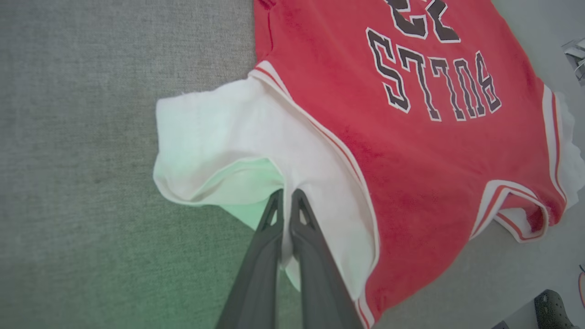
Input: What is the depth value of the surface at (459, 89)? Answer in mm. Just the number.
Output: 198
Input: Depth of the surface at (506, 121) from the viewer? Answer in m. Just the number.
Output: 0.21
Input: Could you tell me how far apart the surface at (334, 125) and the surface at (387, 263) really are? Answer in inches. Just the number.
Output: 4
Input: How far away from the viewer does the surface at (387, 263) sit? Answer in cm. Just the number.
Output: 14
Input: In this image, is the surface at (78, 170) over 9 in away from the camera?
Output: nope
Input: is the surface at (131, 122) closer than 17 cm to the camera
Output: yep
